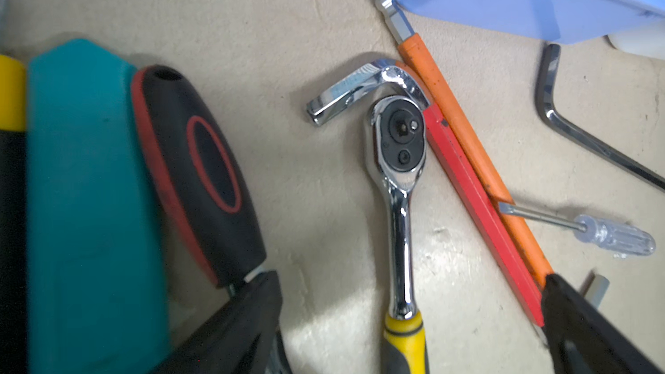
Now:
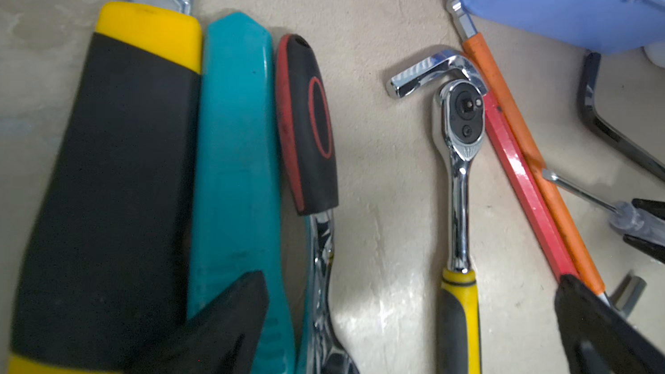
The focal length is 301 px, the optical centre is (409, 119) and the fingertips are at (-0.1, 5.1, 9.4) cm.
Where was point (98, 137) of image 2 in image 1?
out of view
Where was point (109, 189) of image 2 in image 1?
out of view
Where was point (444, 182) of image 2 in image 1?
[382, 218]
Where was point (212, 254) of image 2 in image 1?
[62, 370]
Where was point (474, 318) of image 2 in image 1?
[421, 369]
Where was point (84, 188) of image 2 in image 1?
out of view
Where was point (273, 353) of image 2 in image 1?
out of view
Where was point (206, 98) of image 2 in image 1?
[34, 165]
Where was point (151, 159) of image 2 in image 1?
out of view
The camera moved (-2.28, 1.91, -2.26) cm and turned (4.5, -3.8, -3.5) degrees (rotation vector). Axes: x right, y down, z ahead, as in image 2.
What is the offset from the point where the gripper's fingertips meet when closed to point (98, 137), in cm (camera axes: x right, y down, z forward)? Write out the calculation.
Same point in image 1: out of view, so can't triangulate
Depth ≈ 9.3 cm
Right of the camera = (x − centre x) × depth ÷ focal length = (98 − 409) × 9.3 ÷ 301 = -9.6 cm
Down from the camera = (y − centre y) × depth ÷ focal length = (137 − 119) × 9.3 ÷ 301 = 0.6 cm
Offset = (right, down, depth) − fingertips = (-9.6, 0.6, 9.3) − (-0.1, 5.1, 9.4) = (-9.5, -4.5, -0.1) cm
Between the fingers? no
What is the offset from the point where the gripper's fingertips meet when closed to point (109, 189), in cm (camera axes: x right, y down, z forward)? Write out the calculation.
Same point in image 1: out of view, so can't triangulate
Depth ≈ 9.2 cm
Right of the camera = (x − centre x) × depth ÷ focal length = (109 − 409) × 9.2 ÷ 301 = -9.2 cm
Down from the camera = (y − centre y) × depth ÷ focal length = (189 − 119) × 9.2 ÷ 301 = 2.1 cm
Offset = (right, down, depth) − fingertips = (-9.2, 2.1, 9.2) − (-0.1, 5.1, 9.4) = (-9.1, -3.0, -0.2) cm
Between the fingers? no
